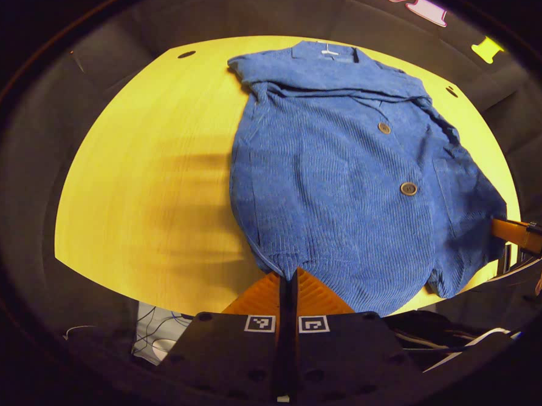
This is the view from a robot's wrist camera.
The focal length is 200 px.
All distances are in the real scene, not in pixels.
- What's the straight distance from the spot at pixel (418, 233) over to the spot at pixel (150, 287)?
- 13.1 in.
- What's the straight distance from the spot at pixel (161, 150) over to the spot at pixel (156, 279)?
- 7.9 in.
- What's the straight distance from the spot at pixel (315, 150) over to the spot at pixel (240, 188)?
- 4.1 in.
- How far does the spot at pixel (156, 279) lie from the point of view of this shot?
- 7.6 in.
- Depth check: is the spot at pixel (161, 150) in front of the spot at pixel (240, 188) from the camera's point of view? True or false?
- False.
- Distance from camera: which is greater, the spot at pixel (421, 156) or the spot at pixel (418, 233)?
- The spot at pixel (421, 156).
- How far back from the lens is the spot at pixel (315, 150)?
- 8.8 in.
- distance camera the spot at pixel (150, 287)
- 7.5 in.
